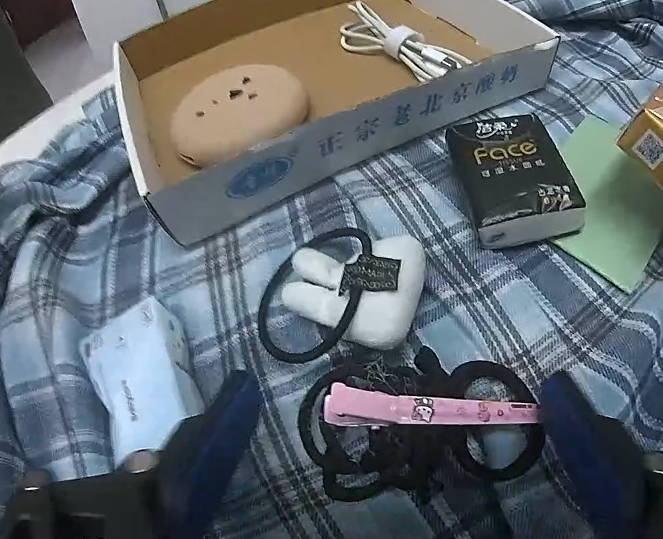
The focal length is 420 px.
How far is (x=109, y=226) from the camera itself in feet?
0.690

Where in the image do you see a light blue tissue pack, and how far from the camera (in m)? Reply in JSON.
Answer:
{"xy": [141, 382], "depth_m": 0.127}

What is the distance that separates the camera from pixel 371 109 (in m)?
0.177

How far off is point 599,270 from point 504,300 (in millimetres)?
48

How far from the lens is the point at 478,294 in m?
0.158

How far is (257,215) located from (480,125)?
115mm

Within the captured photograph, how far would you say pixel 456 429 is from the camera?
0.113 meters

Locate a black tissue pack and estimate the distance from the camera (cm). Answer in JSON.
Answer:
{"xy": [511, 176], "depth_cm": 16.1}

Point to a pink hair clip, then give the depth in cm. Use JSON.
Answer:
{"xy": [429, 408], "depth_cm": 11.3}

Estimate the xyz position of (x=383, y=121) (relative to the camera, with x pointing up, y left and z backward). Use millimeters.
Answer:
(69, -23, -187)

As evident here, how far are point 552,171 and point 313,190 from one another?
0.111 m

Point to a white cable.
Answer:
(394, 46)

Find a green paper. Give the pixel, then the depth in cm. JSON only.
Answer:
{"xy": [614, 204], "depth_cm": 16.7}

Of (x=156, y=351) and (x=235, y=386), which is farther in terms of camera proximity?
(x=156, y=351)

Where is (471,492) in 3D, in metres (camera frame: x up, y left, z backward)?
(-0.074, -0.044, -0.120)

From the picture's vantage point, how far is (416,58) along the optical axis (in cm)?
23.5

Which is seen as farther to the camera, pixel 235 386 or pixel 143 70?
pixel 143 70

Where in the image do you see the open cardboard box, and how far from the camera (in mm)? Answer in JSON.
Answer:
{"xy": [333, 149], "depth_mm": 188}

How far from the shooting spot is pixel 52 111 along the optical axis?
308 mm

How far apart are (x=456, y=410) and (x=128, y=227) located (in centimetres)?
18.5

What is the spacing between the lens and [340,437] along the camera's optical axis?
0.133 m

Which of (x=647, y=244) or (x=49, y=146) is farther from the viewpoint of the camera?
(x=49, y=146)

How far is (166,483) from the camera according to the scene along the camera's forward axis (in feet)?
0.221
